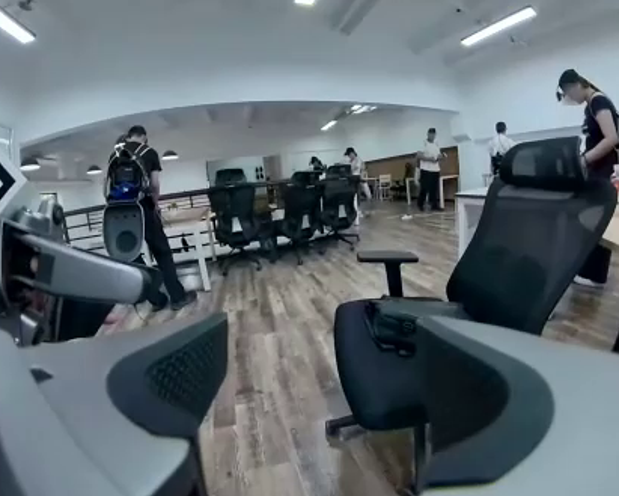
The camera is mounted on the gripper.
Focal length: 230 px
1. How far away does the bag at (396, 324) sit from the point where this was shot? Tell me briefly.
Roughly 0.65 m from the viewpoint.
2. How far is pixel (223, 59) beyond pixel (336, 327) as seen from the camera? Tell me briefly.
Roughly 1.62 m.
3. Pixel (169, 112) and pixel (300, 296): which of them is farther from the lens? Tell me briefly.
The farther one is pixel (169, 112).
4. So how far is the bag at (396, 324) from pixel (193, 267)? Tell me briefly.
Close to 2.88 m.
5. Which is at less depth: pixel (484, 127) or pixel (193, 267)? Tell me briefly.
Looks like pixel (193, 267).
